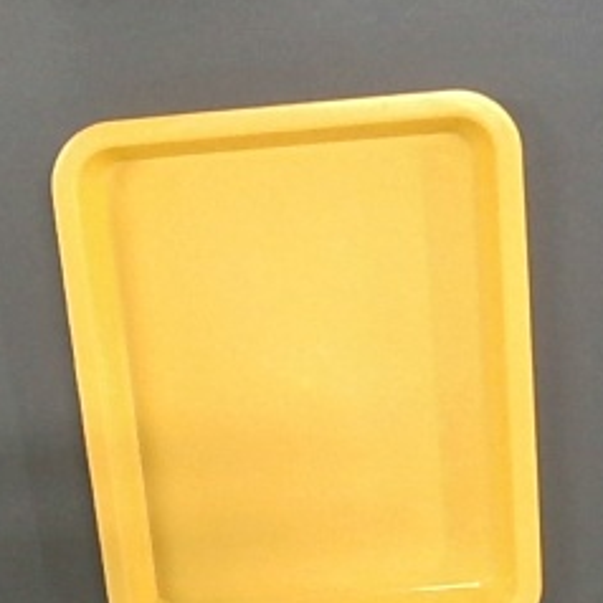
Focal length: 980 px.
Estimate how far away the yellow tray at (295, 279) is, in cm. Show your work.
Physical size ≈ 26.4 cm
Edges: (81, 398), (530, 361)
Apparent size = √((530 − 81)² + (398 − 361)²) = 451 px
Depth = focal length × physical size ÷ apparent size = 980 × 26.4 ÷ 451 = 57.4 cm
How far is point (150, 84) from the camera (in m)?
0.57
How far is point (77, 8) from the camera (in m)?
0.56
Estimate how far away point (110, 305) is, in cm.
58.4
